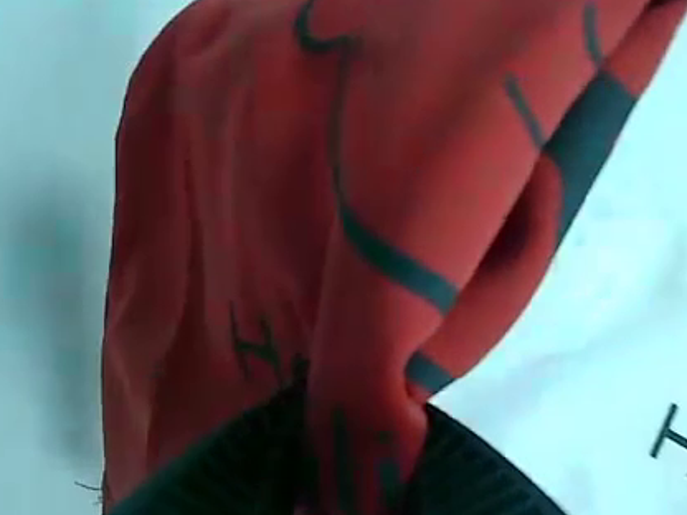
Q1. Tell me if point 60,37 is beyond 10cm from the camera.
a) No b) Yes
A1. b)

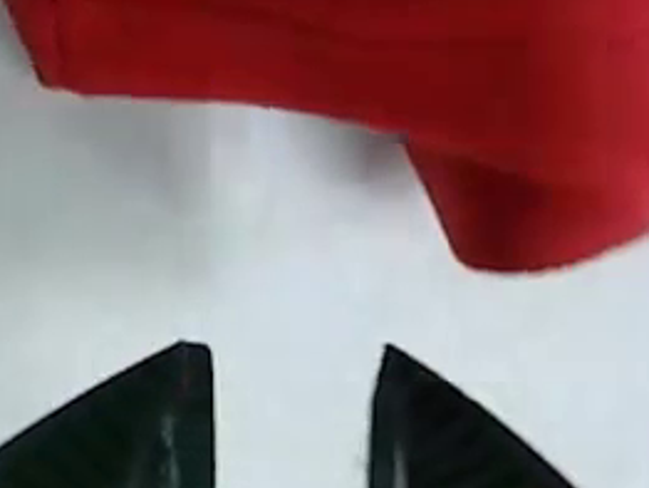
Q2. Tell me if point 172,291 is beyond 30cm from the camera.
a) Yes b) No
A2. b)

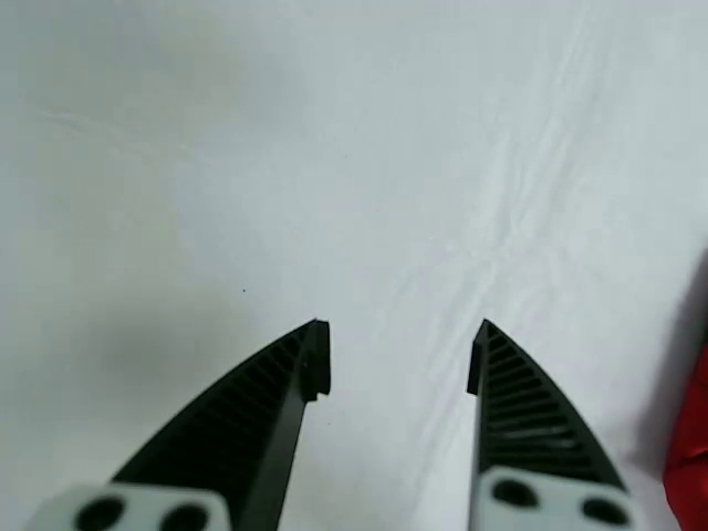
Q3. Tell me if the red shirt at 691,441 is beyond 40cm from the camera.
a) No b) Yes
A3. a)

